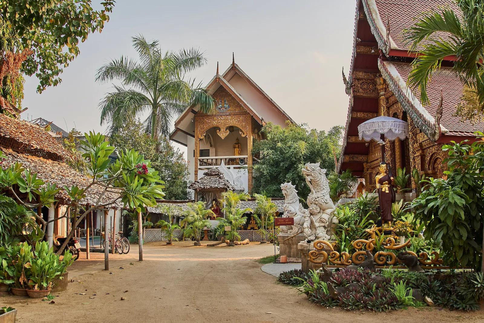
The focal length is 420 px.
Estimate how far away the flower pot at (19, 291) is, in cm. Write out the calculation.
Edges: (10, 291), (27, 293)
Physical size ≈ 30.3 cm
Size in the image = √((27 − 10)² + (293 − 291)²) = 17 px
Distance = focal length × physical size / size in the image = 420 × 30.3 / 17 = 748.6 cm
